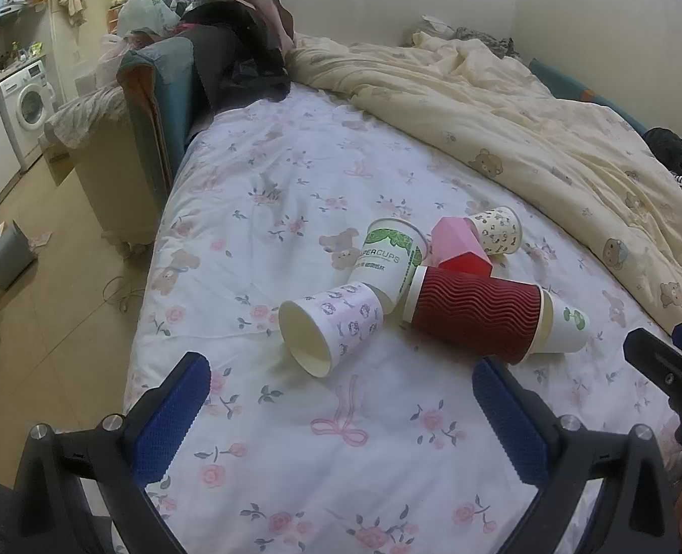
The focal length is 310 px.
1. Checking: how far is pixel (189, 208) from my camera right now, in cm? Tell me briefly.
From where the picture was taken, pixel (189, 208) is about 36.7 cm away.
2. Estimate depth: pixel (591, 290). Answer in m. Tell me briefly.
Pixel (591, 290) has a depth from the camera of 0.353 m.
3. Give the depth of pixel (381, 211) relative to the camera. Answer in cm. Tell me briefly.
Along the camera's viewing axis, pixel (381, 211) is 42.6 cm out.
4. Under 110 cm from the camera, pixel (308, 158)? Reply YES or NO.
YES
